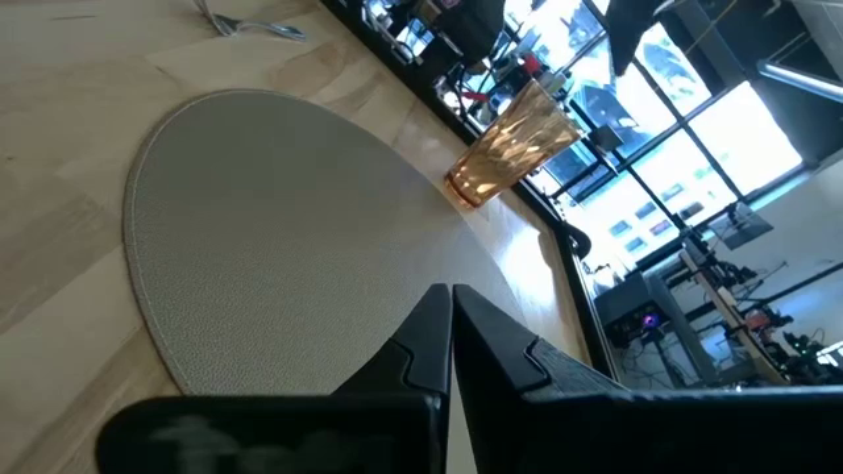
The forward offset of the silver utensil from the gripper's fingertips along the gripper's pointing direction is 344 millimeters.
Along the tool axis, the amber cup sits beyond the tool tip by 390 millimeters.
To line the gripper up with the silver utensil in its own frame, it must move 99 millimeters up.
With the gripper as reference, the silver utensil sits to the left.
